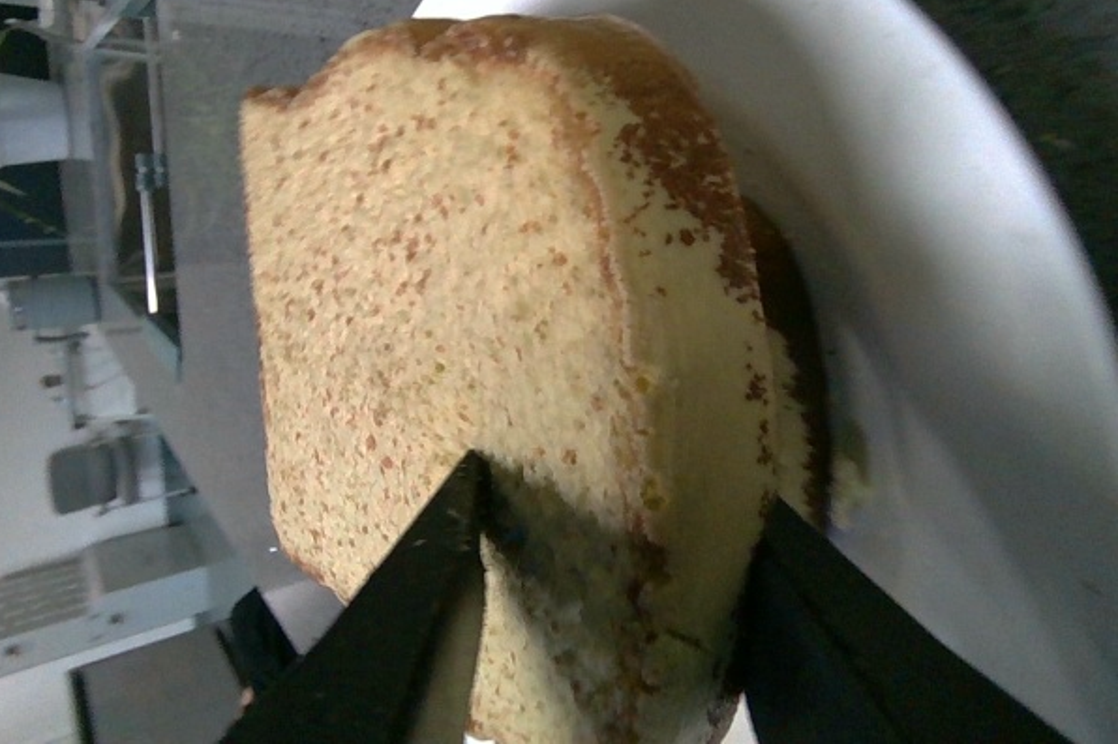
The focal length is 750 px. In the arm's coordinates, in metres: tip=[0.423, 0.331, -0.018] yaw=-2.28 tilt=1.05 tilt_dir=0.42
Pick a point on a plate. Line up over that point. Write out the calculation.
Plate: at (965, 321)
Going straight down, the gripper lands at: (577, 471)
Error right in the picture ≈ 0.032 m
Error up in the picture ≈ 0.023 m
Picture right, in the arm's axes = (cos(yaw), sin(yaw)) = (cos(-2.28), sin(-2.28)) = (-0.651, -0.759)
Picture up, in the arm's axes = (-sin(yaw), cos(yaw)) = (0.759, -0.651)
Move = error right × picture right + error up × picture up = 0.032 × (-0.651, -0.759) + 0.023 × (0.759, -0.651) = (-0.003, -0.039) m
New position = tip + move = (0.423, 0.331) + (-0.003, -0.039) = (0.420, 0.292) m
Distance to move = √((-0.003)² + (-0.039)²) = 0.039 m
Lined up before moving (within 0.02 m)? 0.039 ≥ 0.02, so no
